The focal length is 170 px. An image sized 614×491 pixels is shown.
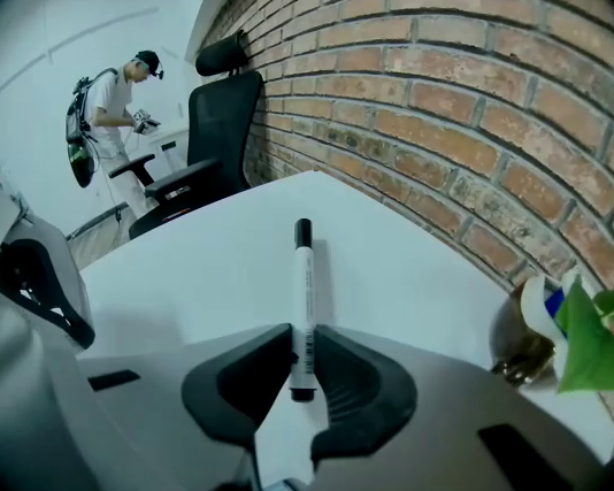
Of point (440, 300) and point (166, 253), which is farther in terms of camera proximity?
point (166, 253)

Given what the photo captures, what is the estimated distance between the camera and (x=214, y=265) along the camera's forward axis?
0.548 feet

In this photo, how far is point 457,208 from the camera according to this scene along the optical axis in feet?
0.789

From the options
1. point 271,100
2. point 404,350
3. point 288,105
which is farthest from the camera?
point 271,100

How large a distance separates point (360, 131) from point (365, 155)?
0.178 ft

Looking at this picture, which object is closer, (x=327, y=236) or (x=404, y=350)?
(x=404, y=350)

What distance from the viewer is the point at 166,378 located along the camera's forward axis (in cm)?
9.1

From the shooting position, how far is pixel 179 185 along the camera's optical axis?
1.271 ft

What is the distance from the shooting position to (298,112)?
0.449 meters

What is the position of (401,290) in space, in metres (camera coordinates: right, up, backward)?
(0.089, -0.043, -0.150)

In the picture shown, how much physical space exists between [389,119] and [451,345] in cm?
35.9

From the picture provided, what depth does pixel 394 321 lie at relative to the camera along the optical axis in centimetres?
13.0

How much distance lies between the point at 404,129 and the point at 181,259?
0.397 m

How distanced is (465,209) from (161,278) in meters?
0.436

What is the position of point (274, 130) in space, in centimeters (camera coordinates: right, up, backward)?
(-12.8, 44.9, -59.8)

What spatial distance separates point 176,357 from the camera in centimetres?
10.4

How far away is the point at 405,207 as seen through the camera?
0.327m

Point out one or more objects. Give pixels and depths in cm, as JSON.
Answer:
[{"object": "marker", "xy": [304, 286], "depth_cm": 12.8}]
